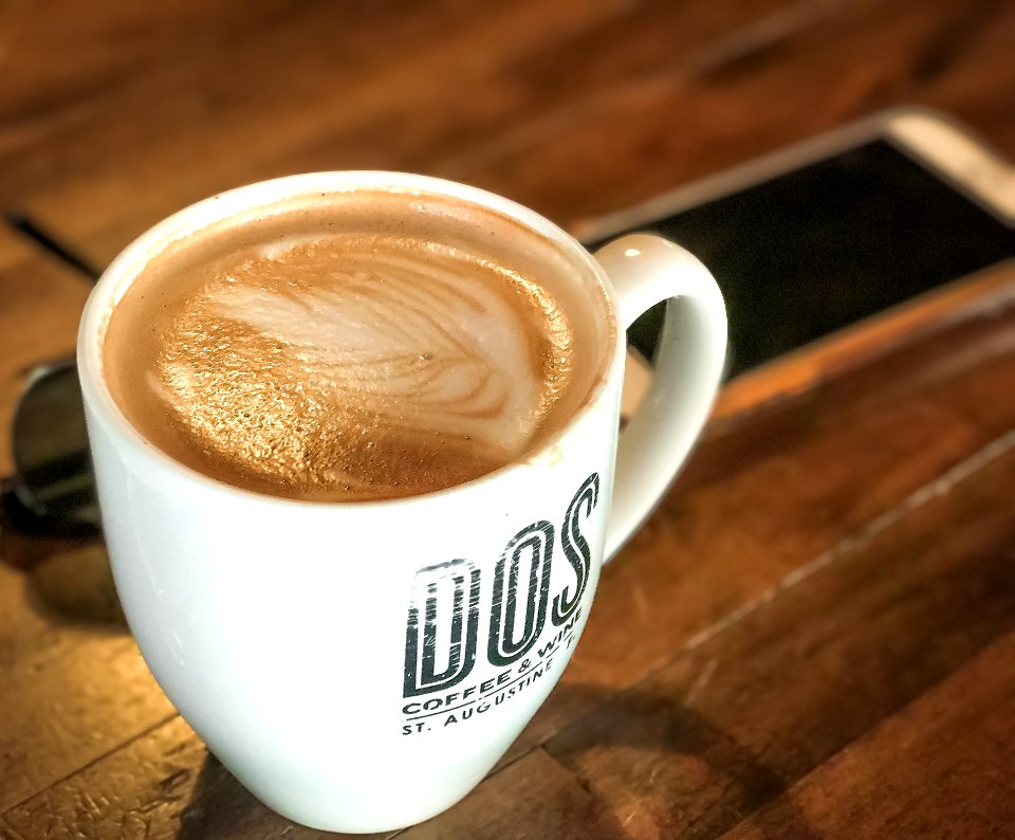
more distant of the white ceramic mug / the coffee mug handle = The coffee mug handle.
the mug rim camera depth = 341 mm.
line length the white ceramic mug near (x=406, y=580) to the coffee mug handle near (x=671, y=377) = 85 mm.
